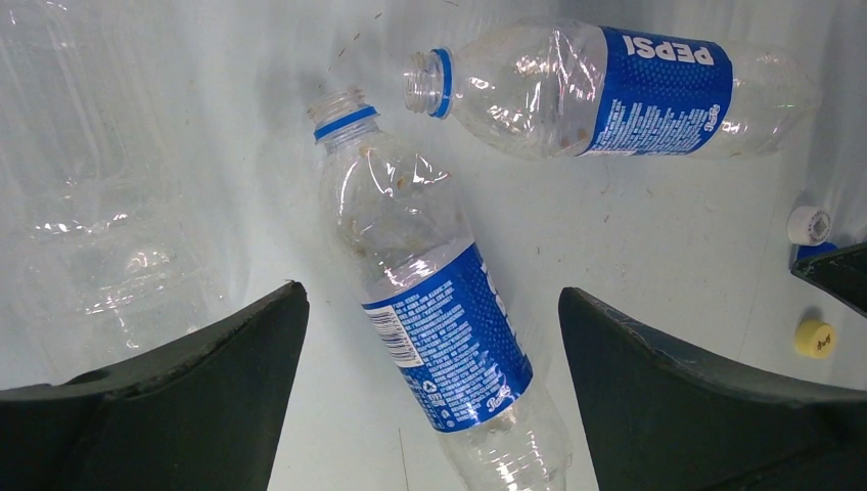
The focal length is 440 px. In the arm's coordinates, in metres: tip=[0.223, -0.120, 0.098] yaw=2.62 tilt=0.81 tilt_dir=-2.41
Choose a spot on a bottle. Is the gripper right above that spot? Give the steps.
Bottle: at (399, 234)
Spot straight below the gripper: (396, 274)
Gap right in the picture ≈ 0.005 m
Gap up in the picture ≈ 0.015 m
Picture right, in the arm's axes = (cos(yaw), sin(yaw)) = (cos(2.62), sin(2.62)) = (-0.867, 0.498)
Picture up, in the arm's axes = (-sin(yaw), cos(yaw)) = (-0.498, -0.867)
Move = gap right × picture right + gap up × picture up = 0.005 × (-0.867, 0.498) + 0.015 × (-0.498, -0.867) = (-0.012, -0.011) m
Target = tip + move = (0.223, -0.120) + (-0.012, -0.011) = (0.211, -0.131) m
Distance to move = √((-0.012)² + (-0.011)²) = 0.016 m
Lined up (within 0.02 m)? 0.016 < 0.02, so yes
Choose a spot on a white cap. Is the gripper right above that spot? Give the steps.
White cap: at (808, 219)
Spot straight below the gripper: (396, 274)
Gap right in the picture ≈ 0.319 m
Gap up in the picture ≈ 0.016 m
Picture right, in the arm's axes = (cos(yaw), sin(yaw)) = (cos(2.62), sin(2.62)) = (-0.867, 0.498)
Picture up, in the arm's axes = (-sin(yaw), cos(yaw)) = (-0.498, -0.867)
Move = gap right × picture right + gap up × picture up = 0.319 × (-0.867, 0.498) + 0.016 × (-0.498, -0.867) = (-0.285, 0.145) m
Target = tip + move = (0.223, -0.120) + (-0.285, 0.145) = (-0.062, 0.025) m
Distance to move = √((-0.285)² + 0.145²) = 0.320 m
Lined up (within 0.02 m)? 0.320 ≥ 0.02, so no
